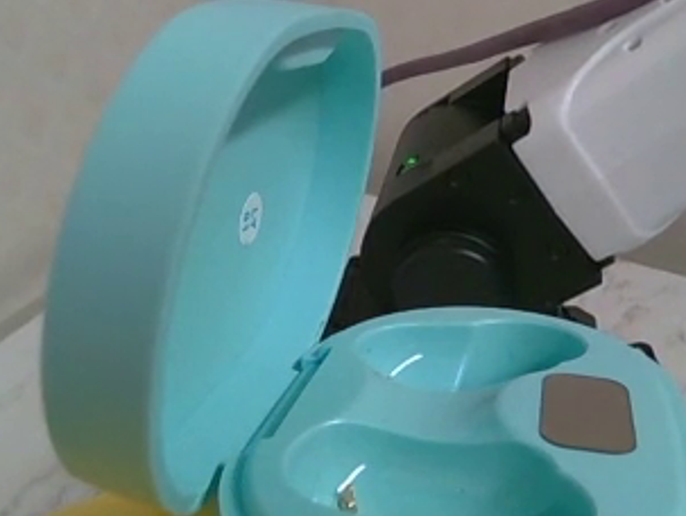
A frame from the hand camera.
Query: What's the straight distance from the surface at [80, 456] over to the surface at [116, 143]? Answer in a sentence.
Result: The actual distance between the surface at [80, 456] and the surface at [116, 143] is close to 24 mm.
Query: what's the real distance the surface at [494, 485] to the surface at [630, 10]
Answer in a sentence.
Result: Going straight from the surface at [494, 485] to the surface at [630, 10] covers 202 mm.
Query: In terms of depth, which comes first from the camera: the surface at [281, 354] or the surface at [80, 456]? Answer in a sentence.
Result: Depth-wise, of the surface at [281, 354] and the surface at [80, 456], the nearer is the surface at [80, 456].
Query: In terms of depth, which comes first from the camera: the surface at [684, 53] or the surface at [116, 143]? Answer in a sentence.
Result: The surface at [684, 53] and the surface at [116, 143] differ in depth, and the closer of them is the surface at [116, 143].
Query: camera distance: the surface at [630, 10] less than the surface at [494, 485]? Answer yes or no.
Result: No
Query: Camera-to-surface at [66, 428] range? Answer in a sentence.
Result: Along the camera's viewing axis, the surface at [66, 428] is 69 mm out.
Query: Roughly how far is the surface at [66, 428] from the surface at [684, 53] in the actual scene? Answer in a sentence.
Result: distance from the surface at [66, 428] to the surface at [684, 53] is roughly 201 mm
